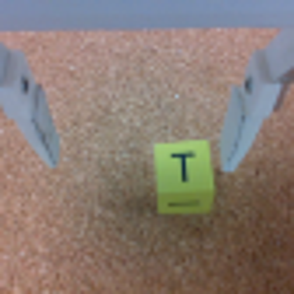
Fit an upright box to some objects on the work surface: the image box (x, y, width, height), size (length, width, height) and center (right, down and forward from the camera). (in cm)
- yellow cube: [154, 140, 60, 74], [3.6, 3.5, 3.5], [2.2, 2.2, 23.6] cm

